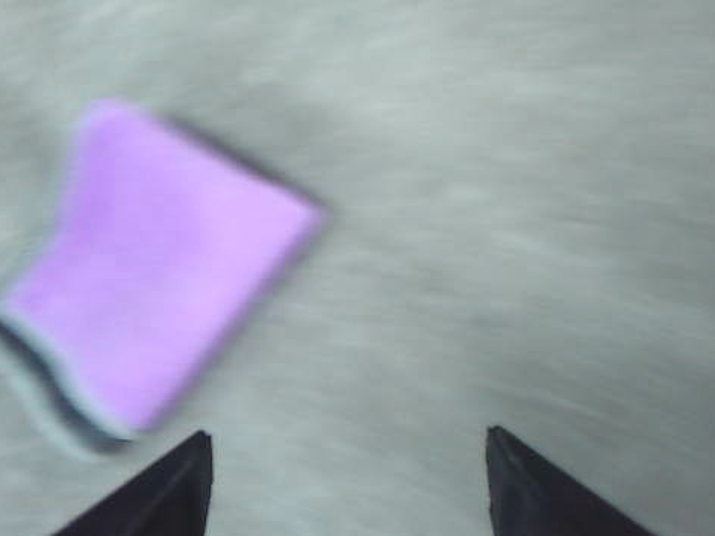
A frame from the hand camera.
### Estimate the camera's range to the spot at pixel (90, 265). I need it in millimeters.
307

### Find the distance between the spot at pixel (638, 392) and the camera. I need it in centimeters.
23.1

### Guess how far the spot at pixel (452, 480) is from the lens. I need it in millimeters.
237

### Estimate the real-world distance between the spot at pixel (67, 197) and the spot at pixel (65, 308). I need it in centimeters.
5.3

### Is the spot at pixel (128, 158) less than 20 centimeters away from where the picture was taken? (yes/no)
no

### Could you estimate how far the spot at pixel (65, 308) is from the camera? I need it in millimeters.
306

